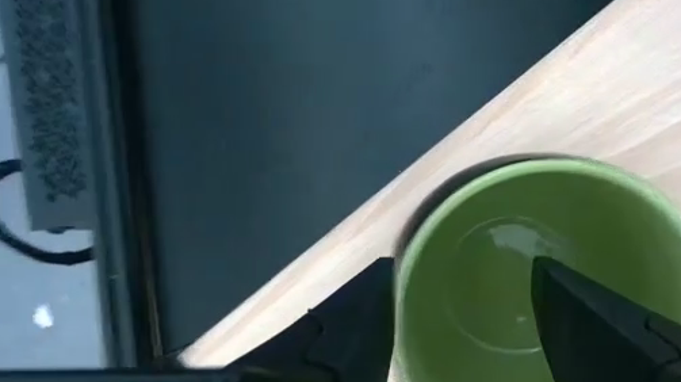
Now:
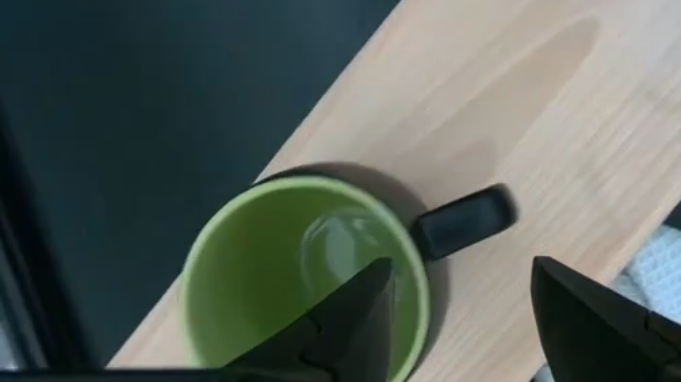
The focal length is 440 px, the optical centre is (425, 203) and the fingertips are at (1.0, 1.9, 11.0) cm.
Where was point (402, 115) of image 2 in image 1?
[593, 126]
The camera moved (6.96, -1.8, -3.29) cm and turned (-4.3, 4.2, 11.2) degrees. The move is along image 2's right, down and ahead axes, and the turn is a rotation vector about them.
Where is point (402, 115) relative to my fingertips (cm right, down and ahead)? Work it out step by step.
In image 1: (593, 126)
Lens distortion: small
Without the rotation = (593, 126) rotated by (4.3, -4.2, -11.2) degrees = (539, 66)
Disparity in x = 539 - 402 = 137 px
Pixels from centre = 539 - 425 = 114 px
Depth = (focal length * move right - pixels from centre * move ahead) / disparity = (440 * 6.96 - 114 * (-3.29)) / 137 = (3062.4 - (-375.06)) / 137 = 3437.46 / 137 = 25.1 cm
Right of the camera = (x - centre x) * depth / focal length = (402 - 425) * 25.1 / 440 = -1.3 cm
Down from the camera = (y - centre y) * depth / focal length = (115 - 203) * 25.1 / 440 = -5.0 cm
Offset = (right, down, depth) - fingertips = (-1.3, -5.0, 25.1) - (1.0, 1.9, 11.0) = (-2.3, -6.9, 14.1) cm
Is that point where the fingertips would close? no
